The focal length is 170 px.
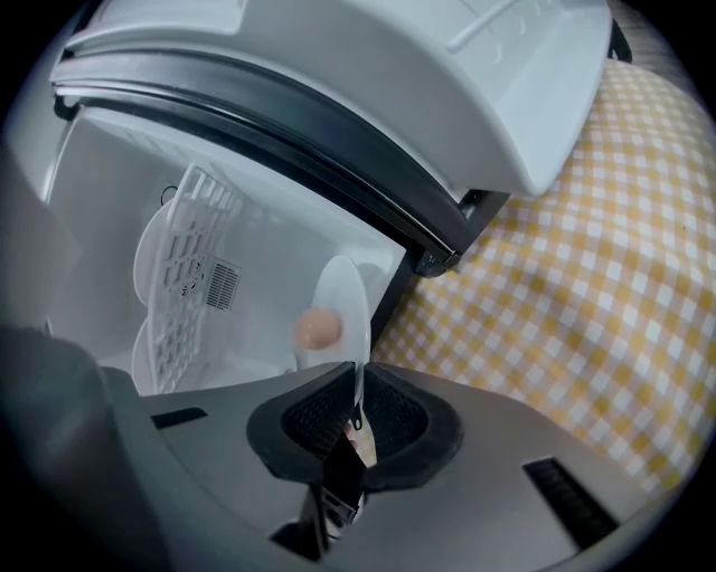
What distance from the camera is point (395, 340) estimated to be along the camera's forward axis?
7.69 inches

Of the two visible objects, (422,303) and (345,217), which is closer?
(345,217)

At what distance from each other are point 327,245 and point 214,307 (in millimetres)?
265

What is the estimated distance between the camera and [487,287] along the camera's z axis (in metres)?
0.119

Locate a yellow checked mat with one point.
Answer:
(582, 291)

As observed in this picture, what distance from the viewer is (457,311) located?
139mm

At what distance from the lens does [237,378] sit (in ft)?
0.943

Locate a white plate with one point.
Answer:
[341, 302]

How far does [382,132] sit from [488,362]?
16.2 centimetres

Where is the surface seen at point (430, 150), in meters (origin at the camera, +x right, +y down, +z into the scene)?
(0.039, -0.074, 0.076)

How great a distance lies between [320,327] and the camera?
146mm

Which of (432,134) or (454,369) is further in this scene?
(454,369)

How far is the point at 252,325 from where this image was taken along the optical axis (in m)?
0.309

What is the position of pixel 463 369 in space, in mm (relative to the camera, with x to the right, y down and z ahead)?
(84, 70, 115)

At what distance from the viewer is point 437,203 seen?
3.70 inches

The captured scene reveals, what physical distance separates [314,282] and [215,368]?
11.51 inches

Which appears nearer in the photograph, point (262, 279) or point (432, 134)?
point (432, 134)

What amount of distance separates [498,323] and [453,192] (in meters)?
0.099

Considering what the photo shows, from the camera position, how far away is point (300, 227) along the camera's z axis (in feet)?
0.961
